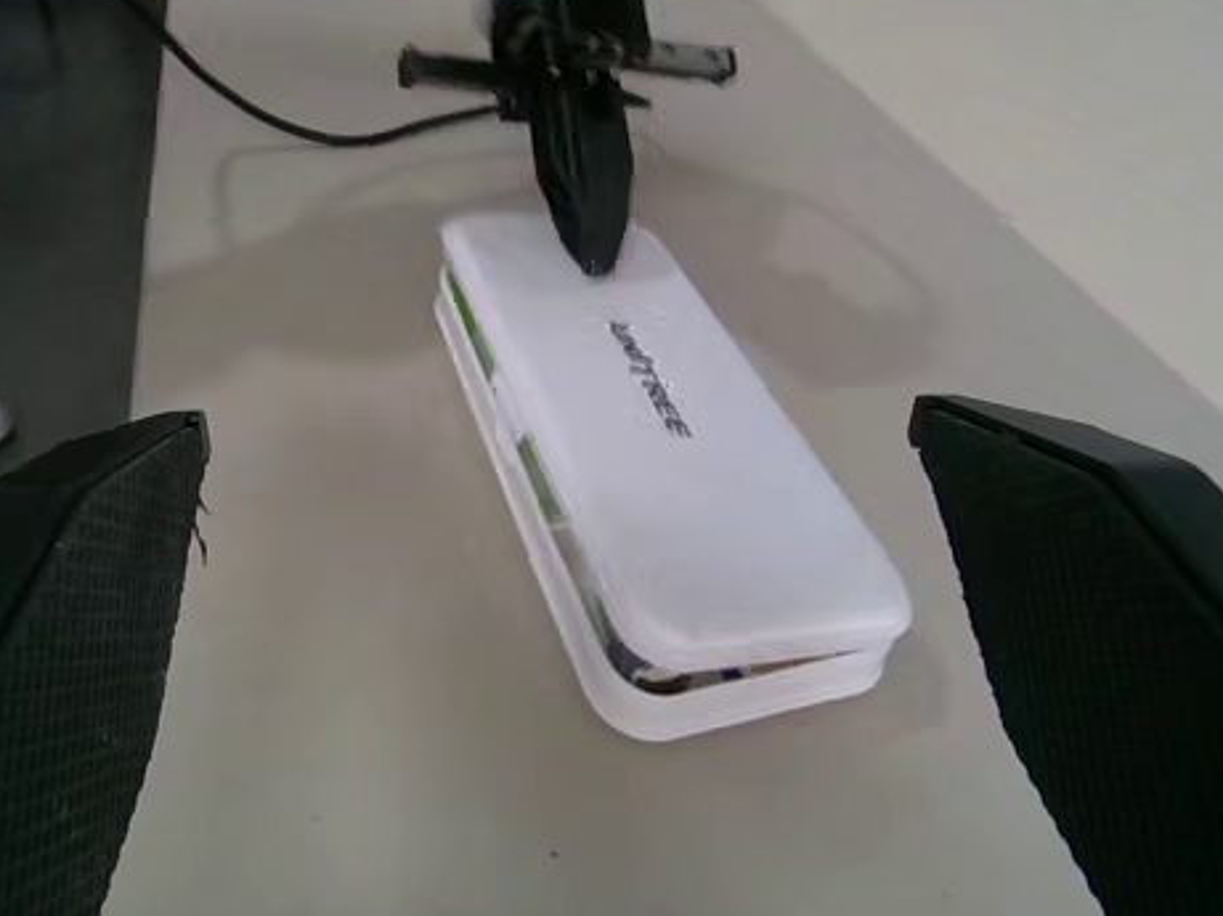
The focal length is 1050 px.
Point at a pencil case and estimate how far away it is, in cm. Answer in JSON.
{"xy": [709, 503], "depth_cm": 30.1}
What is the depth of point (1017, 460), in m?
0.08
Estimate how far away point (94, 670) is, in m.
0.07
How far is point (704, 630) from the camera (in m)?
0.26
